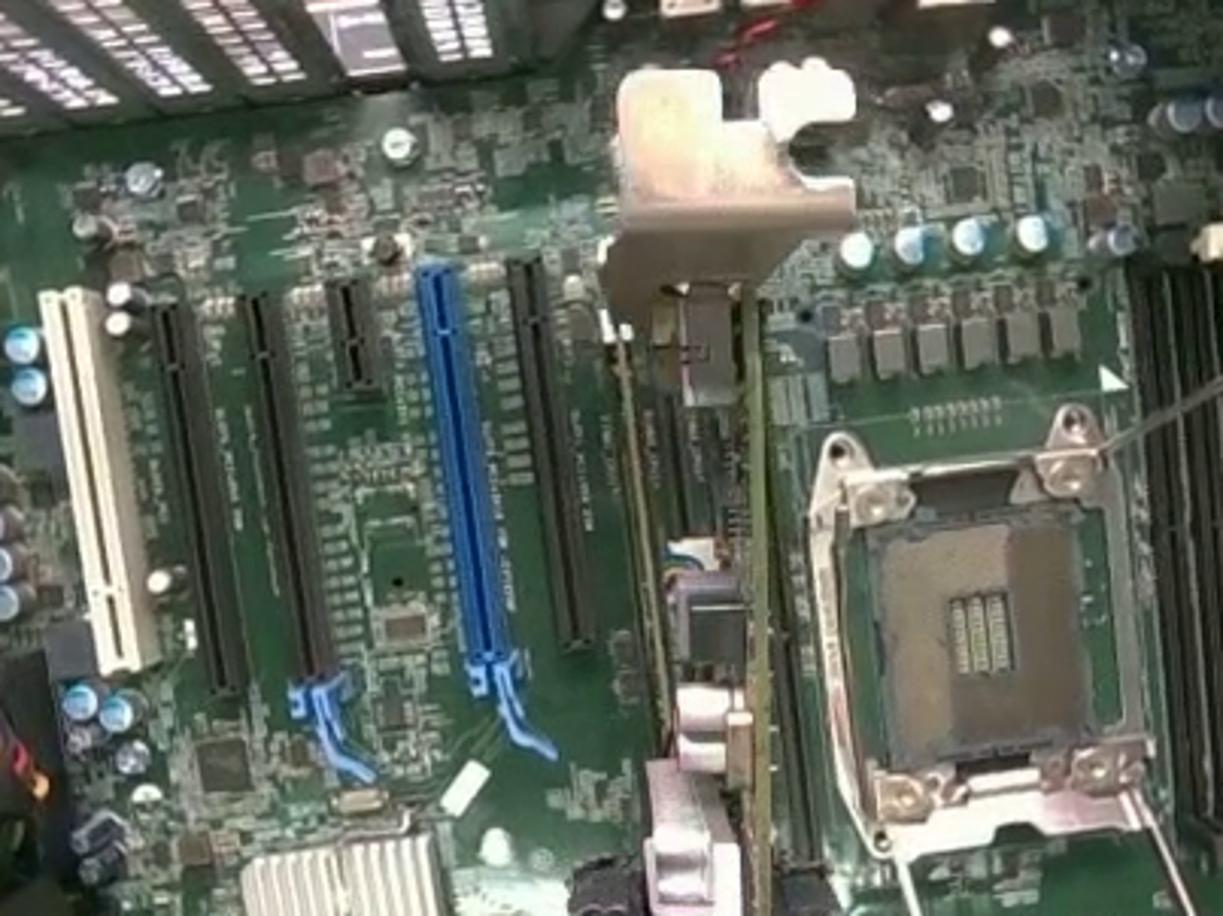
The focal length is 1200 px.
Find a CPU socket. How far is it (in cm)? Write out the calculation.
Location: (972, 577)
Opposite edges: (960, 459), (1000, 833)
Span in pixels = √((1000 − 960)² + (833 − 459)²) = 376 px
Real span ≈ 8.8 cm
Depth = focal length × real span ÷ span in pixels = 1200 × 8.8 ÷ 376 = 28.1 cm
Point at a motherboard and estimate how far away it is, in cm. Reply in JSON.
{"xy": [371, 538], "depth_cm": 27.8}
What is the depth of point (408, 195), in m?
0.274
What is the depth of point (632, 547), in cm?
27.9
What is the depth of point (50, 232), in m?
0.271
